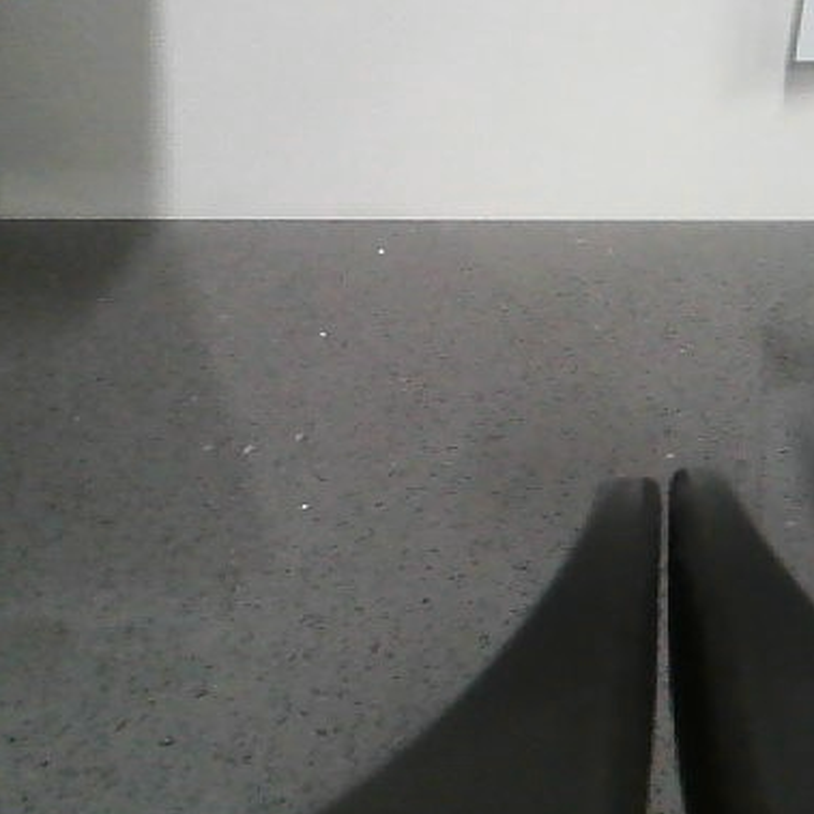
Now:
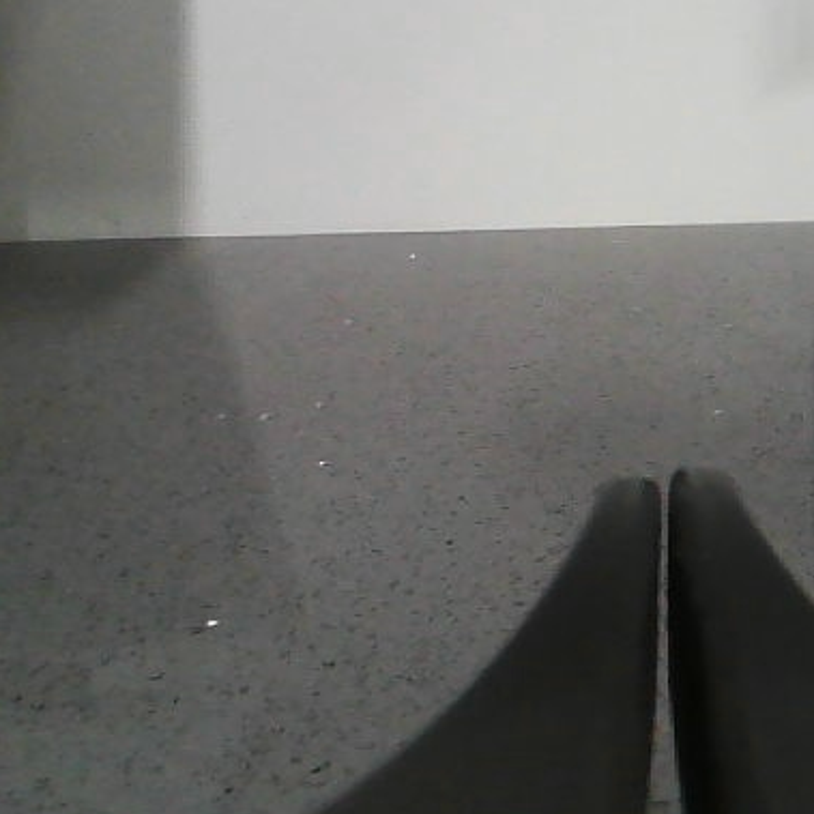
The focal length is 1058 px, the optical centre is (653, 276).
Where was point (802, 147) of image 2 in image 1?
[761, 150]
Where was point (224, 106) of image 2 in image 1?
[194, 94]
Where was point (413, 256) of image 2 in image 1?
[382, 254]
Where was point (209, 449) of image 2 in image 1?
[199, 491]
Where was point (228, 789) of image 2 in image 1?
out of view
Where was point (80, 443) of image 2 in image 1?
[76, 480]
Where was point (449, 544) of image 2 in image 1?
[425, 607]
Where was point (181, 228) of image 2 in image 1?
[151, 210]
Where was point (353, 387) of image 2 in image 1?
[330, 419]
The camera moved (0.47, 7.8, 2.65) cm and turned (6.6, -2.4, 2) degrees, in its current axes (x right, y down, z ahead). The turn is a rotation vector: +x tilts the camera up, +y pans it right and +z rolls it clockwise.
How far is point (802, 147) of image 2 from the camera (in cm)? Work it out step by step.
Match in image 1: (761, 150)
Lens distortion: small
Without the rotation = (761, 150) rotated by (-6.6, 2.4, -2) degrees = (803, 268)
Shift in y = 268 - 147 = 121 px
Pixels from centre = 268 - 276 = -8 px
Depth = (focal length × move down - pixels from centre × move ahead) / shift = (1058 × 7.8 - (-8) × 2.65) / 121 = (8252.4 - (-21.2)) / 121 = 8273.6 / 121 = 68.4 cm
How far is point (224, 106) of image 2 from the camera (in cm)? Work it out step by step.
Match in image 1: (194, 94)
Lens distortion: small
Without the rotation = (194, 94) rotated by (-6.6, 2.4, -2) degrees = (247, 234)
Shift in y = 234 - 106 = 128 px
Pixels from centre = 234 - 276 = -42 px
Depth = (focal length × move down - pixels from centre × move ahead) / shift = (1058 × 7.8 - (-42) × 2.65) / 128 = (8252.4 - (-111.3)) / 128 = 8363.7 / 128 = 65.3 cm
